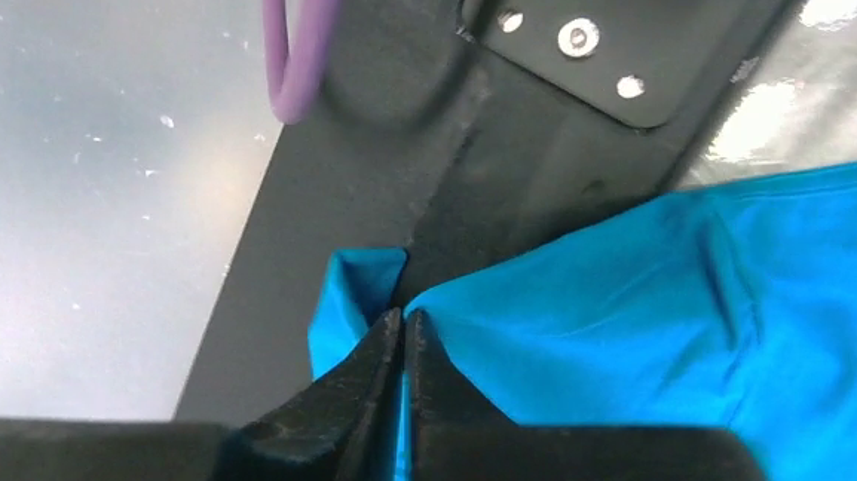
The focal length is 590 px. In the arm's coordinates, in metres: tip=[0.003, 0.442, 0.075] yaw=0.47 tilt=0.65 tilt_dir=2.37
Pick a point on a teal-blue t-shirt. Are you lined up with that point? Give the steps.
Teal-blue t-shirt: at (727, 306)
Going straight down, the gripper lands at: (438, 280)
Gap right in the image ~ 0.085 m
Gap up in the image ~ -0.003 m
Image right, in the arm's axes = (cos(yaw), sin(yaw)) = (cos(0.47), sin(0.47)) = (0.892, 0.453)
Image up, in the arm's axes = (-sin(yaw), cos(yaw)) = (-0.453, 0.892)
Move = gap right * image right + gap up * image up = 0.085 * (0.892, 0.453) + (-0.003) * (-0.453, 0.892) = (0.077, 0.036) m
Target = tip + move = (0.003, 0.442) + (0.077, 0.036) = (0.080, 0.478) m
Distance to move = sqrt(0.077**2 + 0.036**2) = 0.085 m
Lined up (within 0.02 m)? 0.085 >= 0.02, so no
